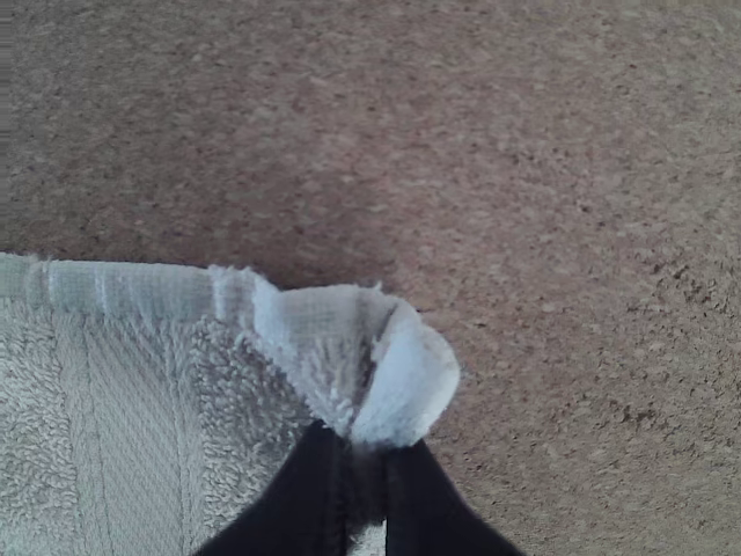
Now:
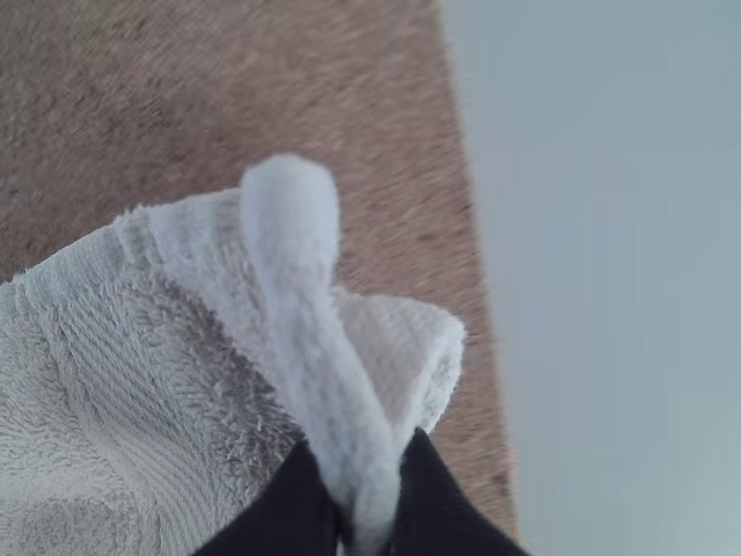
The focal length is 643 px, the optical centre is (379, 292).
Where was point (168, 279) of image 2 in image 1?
moved
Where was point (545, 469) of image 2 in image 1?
out of view
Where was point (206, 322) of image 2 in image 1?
moved
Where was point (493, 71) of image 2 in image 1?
out of view
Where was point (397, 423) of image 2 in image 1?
moved
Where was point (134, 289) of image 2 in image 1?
moved
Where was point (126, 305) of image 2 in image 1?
moved
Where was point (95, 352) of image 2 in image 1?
moved
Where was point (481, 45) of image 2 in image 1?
out of view
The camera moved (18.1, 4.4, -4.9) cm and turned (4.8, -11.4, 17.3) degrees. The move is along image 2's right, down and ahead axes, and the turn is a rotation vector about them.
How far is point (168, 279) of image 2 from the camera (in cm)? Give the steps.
Same point in image 1: it moved, so can't triangulate
Depth by eye ≈ 9.8 cm
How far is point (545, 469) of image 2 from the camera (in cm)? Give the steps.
Same point in image 1: out of view, so can't triangulate
Depth by eye ≈ 13.1 cm
